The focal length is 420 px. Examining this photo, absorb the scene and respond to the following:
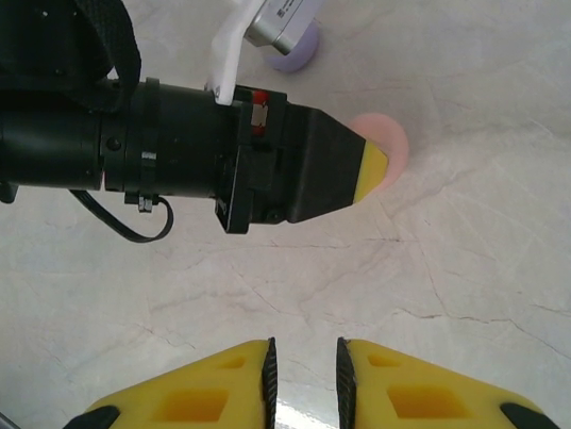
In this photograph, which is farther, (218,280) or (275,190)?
(218,280)

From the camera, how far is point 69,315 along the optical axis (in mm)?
438

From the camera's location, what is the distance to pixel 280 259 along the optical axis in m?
0.328

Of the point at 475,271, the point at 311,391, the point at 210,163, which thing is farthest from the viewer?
the point at 311,391

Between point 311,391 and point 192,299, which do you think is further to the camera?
point 192,299

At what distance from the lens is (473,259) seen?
0.856 feet

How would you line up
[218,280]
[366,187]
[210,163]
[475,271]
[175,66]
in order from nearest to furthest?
[210,163] → [366,187] → [475,271] → [218,280] → [175,66]

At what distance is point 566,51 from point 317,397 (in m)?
0.281

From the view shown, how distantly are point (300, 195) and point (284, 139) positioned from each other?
2.9 cm

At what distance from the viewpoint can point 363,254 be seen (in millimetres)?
296

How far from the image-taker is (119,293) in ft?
1.336

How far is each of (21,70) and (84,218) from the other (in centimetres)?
32.5

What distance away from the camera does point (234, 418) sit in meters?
0.060

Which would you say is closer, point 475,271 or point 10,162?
point 10,162

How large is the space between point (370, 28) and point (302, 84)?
0.224ft

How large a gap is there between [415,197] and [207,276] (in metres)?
0.184

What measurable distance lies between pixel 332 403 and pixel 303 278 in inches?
3.51

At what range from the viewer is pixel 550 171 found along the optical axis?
0.246m

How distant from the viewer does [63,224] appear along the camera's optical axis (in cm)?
46.4

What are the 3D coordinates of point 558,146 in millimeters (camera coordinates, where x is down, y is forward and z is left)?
(-41, 246, -166)

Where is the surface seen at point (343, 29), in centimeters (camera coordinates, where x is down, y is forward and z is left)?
(-14.8, 32.9, -4.7)

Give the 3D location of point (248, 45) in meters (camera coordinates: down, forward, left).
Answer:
(-0.153, 0.373, 0.033)

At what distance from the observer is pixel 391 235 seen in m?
0.288
